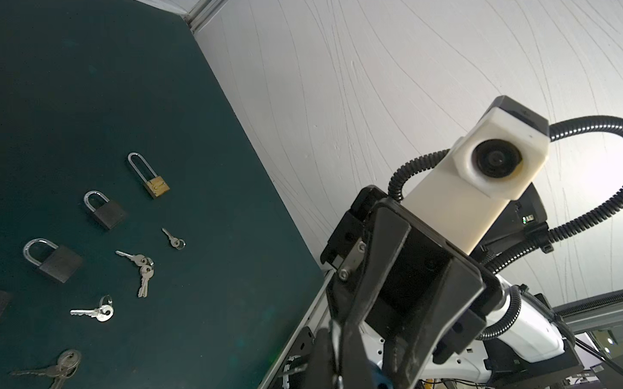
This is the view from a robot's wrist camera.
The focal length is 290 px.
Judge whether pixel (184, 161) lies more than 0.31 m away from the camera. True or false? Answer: true
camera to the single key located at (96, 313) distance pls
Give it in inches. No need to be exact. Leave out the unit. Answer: 14
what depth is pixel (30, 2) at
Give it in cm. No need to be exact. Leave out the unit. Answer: 44
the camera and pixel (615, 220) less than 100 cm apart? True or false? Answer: true
